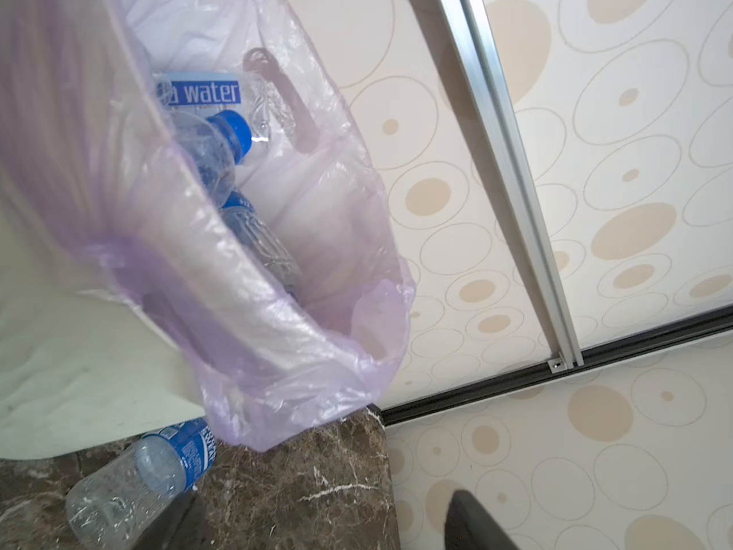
Prompt: What's the 3D distance the round white ribbed plastic bin at pixel [15, 340] to the point at [727, 189]? Measure in centimetres. A rough figure will do.
Response: about 76 cm

Prompt: What's the distance from my viewpoint to the point at [645, 290]? Measure in centimetres. A rough figure will do.
Response: about 71 cm

Prompt: Work out how much farther the point at [640, 15] lies from the camera than the round white ribbed plastic bin at pixel [15, 340] does. Measure in centimetres. A rough figure will do.
Response: about 24 cm

Prompt: From where this photo was taken, how far away is the point at [381, 267]? Measure in centimetres. A rough figure will do.
Response: about 32 cm

Prompt: What's the distance between the point at [8, 306] and the point at [309, 65]? Measure in centimetres. A rough figure will do.
Response: about 26 cm

